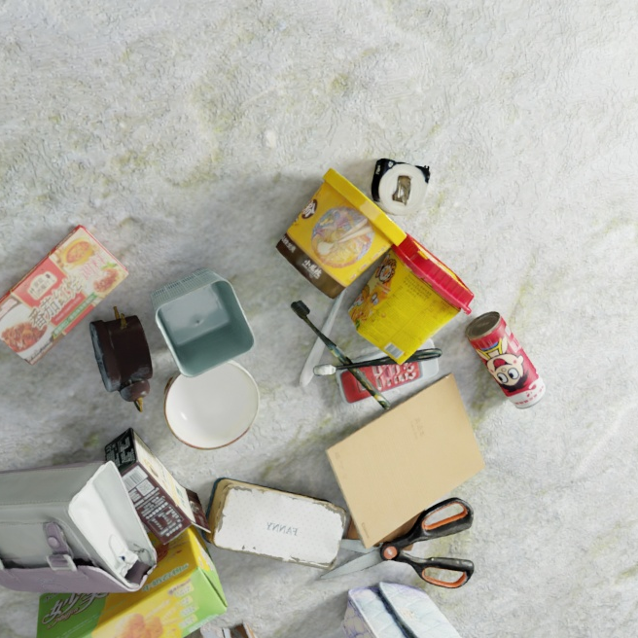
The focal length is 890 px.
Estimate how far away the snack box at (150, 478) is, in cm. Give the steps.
Edges: (125, 430), (183, 531)
Physical span parallel to the image plane ≈ 13.7 cm
Span in pixels = √((183 − 125)² + (531 − 430)²) = 116 px
Depth = focal length × physical span ÷ span in pixels = 890 × 13.7 ÷ 116 = 105.1 cm
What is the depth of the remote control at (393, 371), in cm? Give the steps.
Edges: (336, 379), (438, 348)
Physical span parallel to the image plane ≈ 13.6 cm
Span in pixels = √((438 − 336)² + (379 − 348)²) = 107 px
Depth = focal length × physical span ÷ span in pixels = 890 × 13.6 ÷ 107 = 113.1 cm
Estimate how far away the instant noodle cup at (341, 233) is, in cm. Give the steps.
Edges: (327, 170), (400, 244)
Physical span parallel to the image plane ≈ 12.1 cm
Span in pixels = √((400 − 327)² + (244 − 170)²) = 104 px
Depth = focal length × physical span ÷ span in pixels = 890 × 12.1 ÷ 104 = 103.5 cm
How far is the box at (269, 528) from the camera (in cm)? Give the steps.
Edges: (208, 509), (343, 538)
Physical span parallel to the image plane ≈ 17.4 cm
Span in pixels = √((343 − 208)² + (538 − 509)²) = 138 px
Depth = focal length × physical span ÷ span in pixels = 890 × 17.4 ÷ 138 = 112.2 cm
